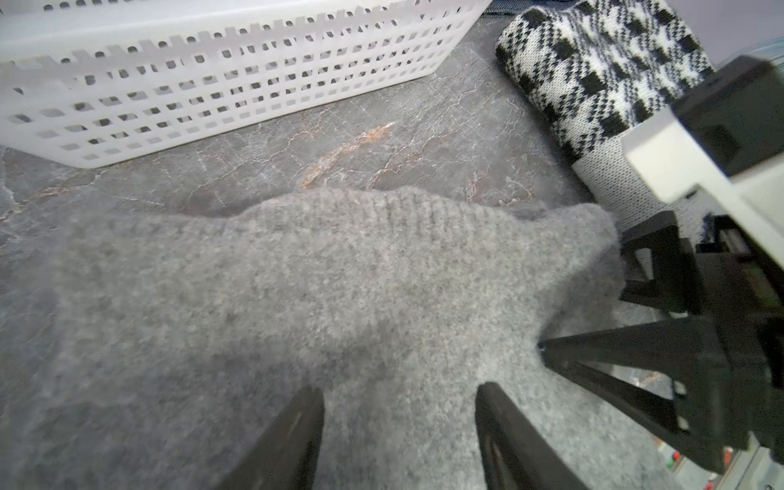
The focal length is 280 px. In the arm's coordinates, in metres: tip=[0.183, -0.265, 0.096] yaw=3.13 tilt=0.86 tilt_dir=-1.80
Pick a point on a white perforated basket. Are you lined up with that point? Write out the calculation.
White perforated basket: pixel (213, 84)
Going straight down, the gripper lands at: (362, 377)
Gap right in the image ~ -0.092 m
Gap up in the image ~ 0.139 m
Image right, in the arm's axes = (cos(yaw), sin(yaw)) = (cos(3.13), sin(3.13)) = (-1.000, 0.012)
Image up, in the arm's axes = (-sin(yaw), cos(yaw)) = (-0.012, -1.000)
Move = gap right * image right + gap up * image up = -0.092 * (-1.000, 0.012) + 0.139 * (-0.012, -1.000) = (0.090, -0.140) m
Target = tip + move = (0.183, -0.265) + (0.090, -0.140) = (0.273, -0.405) m
Distance to move = sqrt(0.090**2 + (-0.140)**2) = 0.166 m
Lined up (within 0.02 m)? 0.166 >= 0.02, so no
